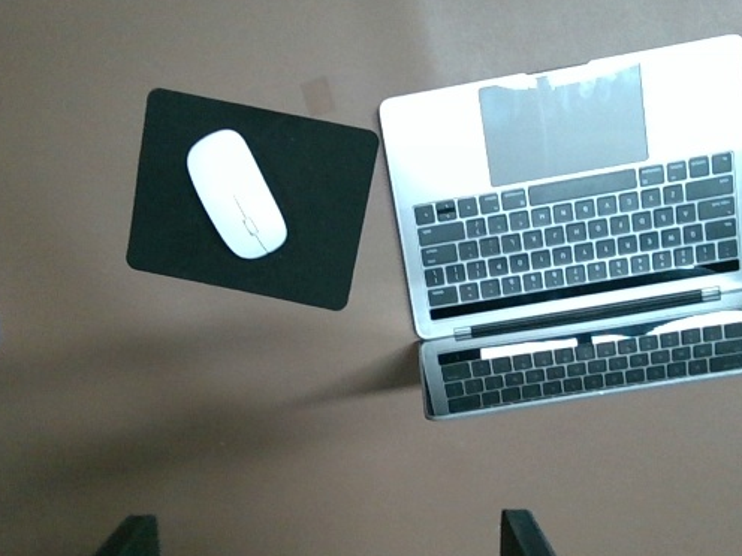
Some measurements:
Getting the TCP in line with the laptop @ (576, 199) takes 0.187 m right and 0.125 m up.
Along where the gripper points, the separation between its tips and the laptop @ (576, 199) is 0.344 m.
